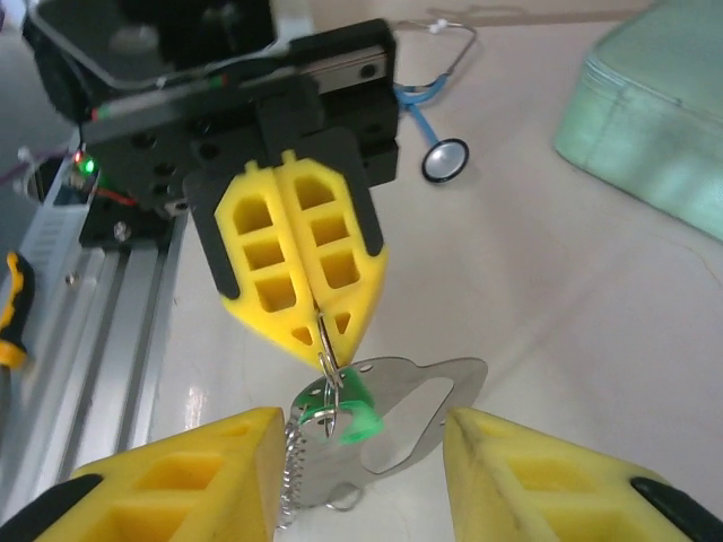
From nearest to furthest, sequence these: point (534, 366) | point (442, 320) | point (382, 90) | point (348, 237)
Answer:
1. point (348, 237)
2. point (382, 90)
3. point (534, 366)
4. point (442, 320)

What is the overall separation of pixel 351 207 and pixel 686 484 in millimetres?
258

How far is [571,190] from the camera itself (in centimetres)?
39.7

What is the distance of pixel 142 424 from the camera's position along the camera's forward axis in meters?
0.267

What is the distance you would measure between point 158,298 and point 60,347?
0.225 ft

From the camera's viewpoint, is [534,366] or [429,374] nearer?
[429,374]

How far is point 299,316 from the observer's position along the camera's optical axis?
12.6 centimetres

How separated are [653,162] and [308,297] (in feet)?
1.182

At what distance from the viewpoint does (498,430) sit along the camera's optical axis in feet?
0.260

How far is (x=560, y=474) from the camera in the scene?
0.071 meters

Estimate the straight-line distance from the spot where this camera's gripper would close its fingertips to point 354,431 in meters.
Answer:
0.053

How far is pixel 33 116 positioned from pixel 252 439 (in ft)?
1.737

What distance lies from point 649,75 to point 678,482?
29.7cm

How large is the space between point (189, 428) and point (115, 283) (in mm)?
134

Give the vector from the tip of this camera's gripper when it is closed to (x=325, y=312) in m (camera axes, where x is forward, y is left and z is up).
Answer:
(0.033, 0.011, 0.022)

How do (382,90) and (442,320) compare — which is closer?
(382,90)

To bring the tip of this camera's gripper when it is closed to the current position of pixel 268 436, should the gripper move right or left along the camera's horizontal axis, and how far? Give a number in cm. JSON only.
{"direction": "left", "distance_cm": 1.8}

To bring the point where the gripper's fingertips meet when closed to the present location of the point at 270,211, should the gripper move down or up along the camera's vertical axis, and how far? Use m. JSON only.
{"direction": "up", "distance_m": 0.050}

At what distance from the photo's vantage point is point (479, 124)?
1.498 feet

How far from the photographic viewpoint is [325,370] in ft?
0.417

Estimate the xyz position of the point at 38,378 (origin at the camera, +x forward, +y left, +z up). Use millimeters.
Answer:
(282, 206, -69)

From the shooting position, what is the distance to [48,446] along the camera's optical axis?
25.8cm

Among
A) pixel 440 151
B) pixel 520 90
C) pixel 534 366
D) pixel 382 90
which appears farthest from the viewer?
pixel 520 90

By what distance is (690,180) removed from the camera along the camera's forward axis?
34.8 centimetres

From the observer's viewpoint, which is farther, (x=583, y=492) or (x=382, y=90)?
(x=382, y=90)

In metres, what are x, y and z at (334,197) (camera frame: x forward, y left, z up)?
(0.130, 0.007, 0.022)

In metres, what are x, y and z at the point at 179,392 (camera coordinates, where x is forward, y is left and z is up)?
(0.279, 0.114, -0.077)
